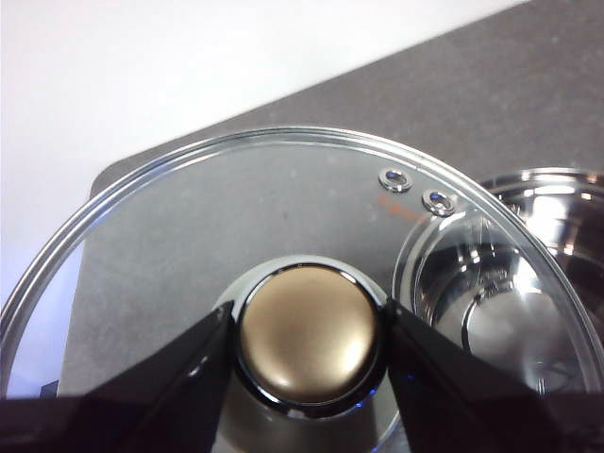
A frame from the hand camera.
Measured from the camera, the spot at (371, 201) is 540 mm away.
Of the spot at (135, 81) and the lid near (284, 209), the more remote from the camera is the spot at (135, 81).
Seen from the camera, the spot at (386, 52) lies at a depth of 798 mm.
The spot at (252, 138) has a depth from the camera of 200 mm.
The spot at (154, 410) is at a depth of 75 mm.
